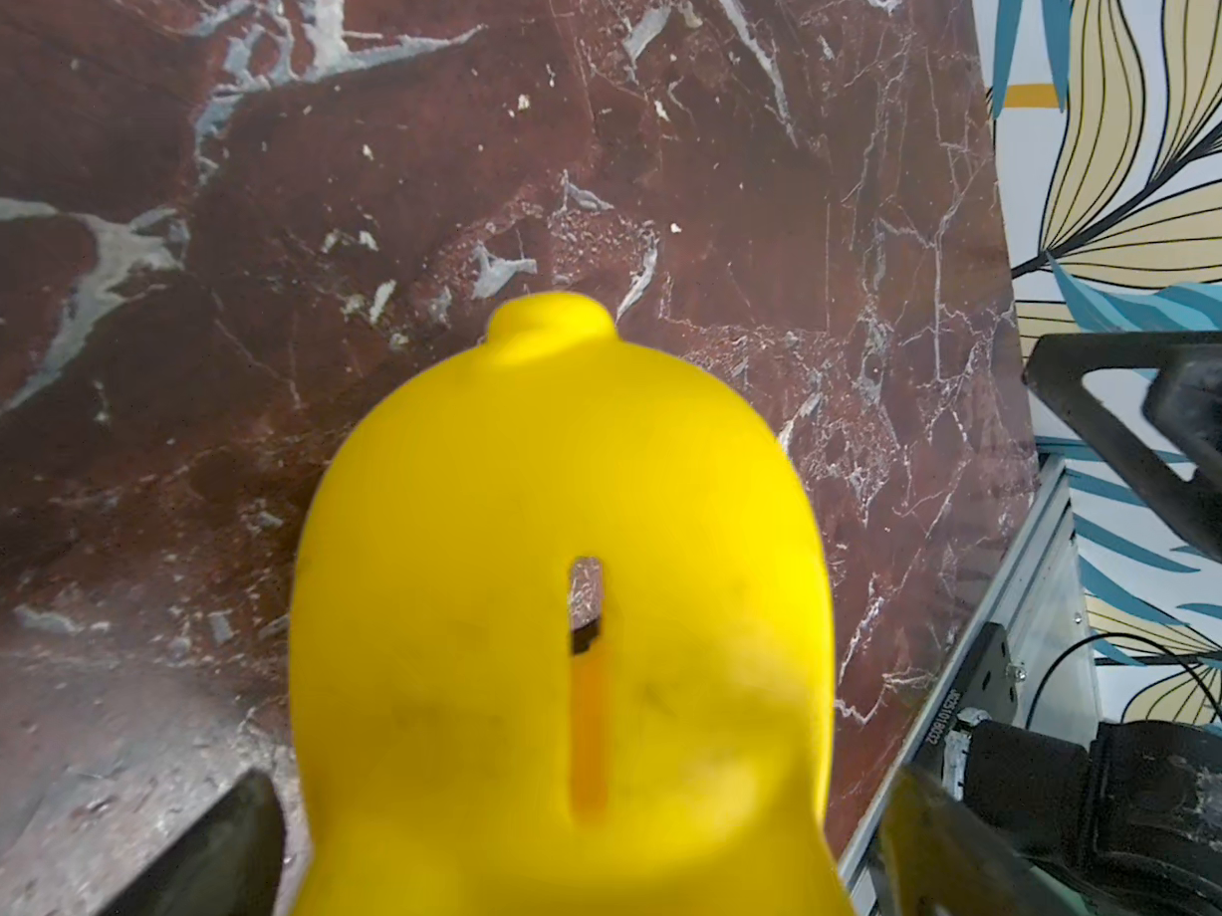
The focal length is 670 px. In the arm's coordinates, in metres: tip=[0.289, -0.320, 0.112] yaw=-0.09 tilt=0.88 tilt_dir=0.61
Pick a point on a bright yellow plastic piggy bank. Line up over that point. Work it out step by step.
Bright yellow plastic piggy bank: pixel (573, 853)
Going straight down, the gripper lands at: (580, 796)
Gap right in the picture ~ -0.010 m
Gap up in the picture ~ 0.000 m
Picture right, in the arm's axes = (cos(yaw), sin(yaw)) = (cos(-0.09), sin(-0.09)) = (0.996, -0.090)
Picture up, in the arm's axes = (-sin(yaw), cos(yaw)) = (0.090, 0.996)
Move = gap right * picture right + gap up * picture up = -0.010 * (0.996, -0.090) + 0.000 * (0.090, 0.996) = (-0.010, 0.001) m
New position = tip + move = (0.289, -0.320) + (-0.010, 0.001) = (0.279, -0.319) m
Length of the move = sqrt((-0.010)**2 + 0.001**2) = 0.010 m
Lined up already (within 0.02 m)? 0.010 < 0.02, so yes
